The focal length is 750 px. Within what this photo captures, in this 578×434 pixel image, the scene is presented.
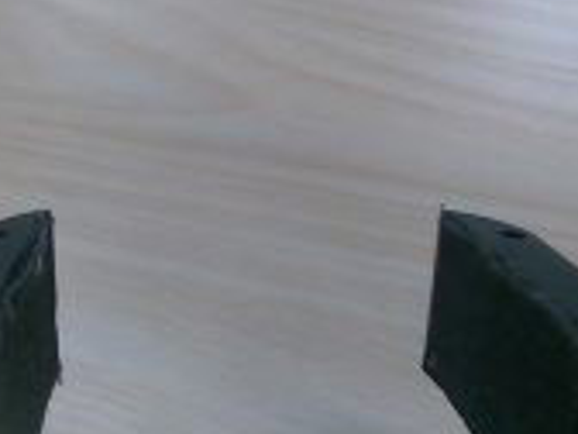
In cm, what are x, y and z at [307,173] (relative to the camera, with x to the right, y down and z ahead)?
(0.4, -1.0, 17.0)

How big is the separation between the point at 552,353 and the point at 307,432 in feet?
0.22

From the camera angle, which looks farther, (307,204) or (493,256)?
(307,204)

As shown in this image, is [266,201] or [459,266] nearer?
[459,266]

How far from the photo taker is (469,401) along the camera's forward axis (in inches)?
3.69

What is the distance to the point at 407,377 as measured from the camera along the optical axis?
0.14 metres

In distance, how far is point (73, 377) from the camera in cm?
13.8

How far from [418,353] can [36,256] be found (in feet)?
0.28

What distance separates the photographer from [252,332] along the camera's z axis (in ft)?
0.48

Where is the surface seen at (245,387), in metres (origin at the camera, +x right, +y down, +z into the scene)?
(-0.008, 0.032, 0.140)

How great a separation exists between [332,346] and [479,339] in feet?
0.19

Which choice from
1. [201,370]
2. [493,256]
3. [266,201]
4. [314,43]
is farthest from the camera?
[314,43]

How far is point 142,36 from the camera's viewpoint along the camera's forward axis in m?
0.19

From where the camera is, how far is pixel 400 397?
0.14 metres

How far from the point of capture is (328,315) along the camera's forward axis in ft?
0.49

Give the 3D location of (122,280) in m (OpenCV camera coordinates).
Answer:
(-0.035, 0.013, 0.151)

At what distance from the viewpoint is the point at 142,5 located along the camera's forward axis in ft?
0.65

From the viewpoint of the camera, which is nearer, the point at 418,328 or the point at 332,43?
the point at 418,328

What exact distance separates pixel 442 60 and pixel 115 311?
10.3 cm

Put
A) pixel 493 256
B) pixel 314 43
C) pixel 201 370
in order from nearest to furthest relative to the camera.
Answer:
pixel 493 256, pixel 201 370, pixel 314 43

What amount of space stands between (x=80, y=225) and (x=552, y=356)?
107 mm

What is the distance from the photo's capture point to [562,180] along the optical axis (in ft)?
0.57

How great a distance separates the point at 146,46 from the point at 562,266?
0.13 meters
